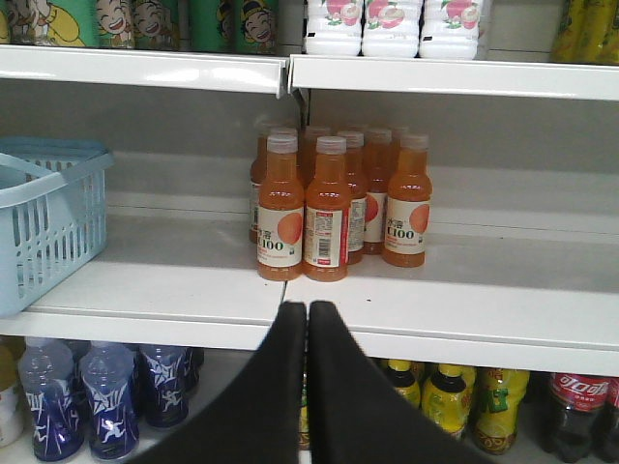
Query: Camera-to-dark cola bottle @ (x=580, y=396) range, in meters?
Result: approx. 0.714 meters
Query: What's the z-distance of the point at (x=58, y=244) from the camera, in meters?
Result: approx. 0.608 meters
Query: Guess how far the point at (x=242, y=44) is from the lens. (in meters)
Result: approx. 0.732 meters
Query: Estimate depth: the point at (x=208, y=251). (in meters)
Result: approx. 0.755 meters
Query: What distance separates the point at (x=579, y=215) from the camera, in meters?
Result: approx. 0.847 meters
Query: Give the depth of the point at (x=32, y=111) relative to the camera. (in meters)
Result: approx. 0.857 meters
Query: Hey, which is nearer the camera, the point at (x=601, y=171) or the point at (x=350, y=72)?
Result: the point at (x=350, y=72)
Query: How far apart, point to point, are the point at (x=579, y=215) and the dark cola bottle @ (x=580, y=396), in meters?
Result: approx. 0.311 meters
